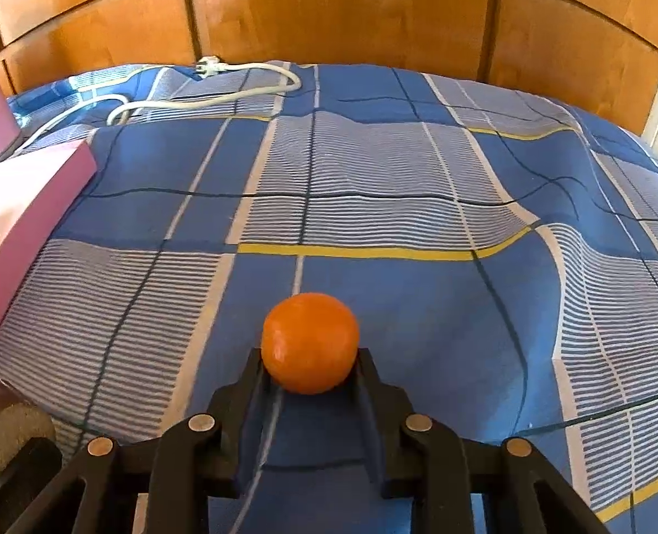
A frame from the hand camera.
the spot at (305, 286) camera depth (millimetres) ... 157
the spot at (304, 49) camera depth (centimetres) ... 36.8
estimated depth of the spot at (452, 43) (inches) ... 13.8
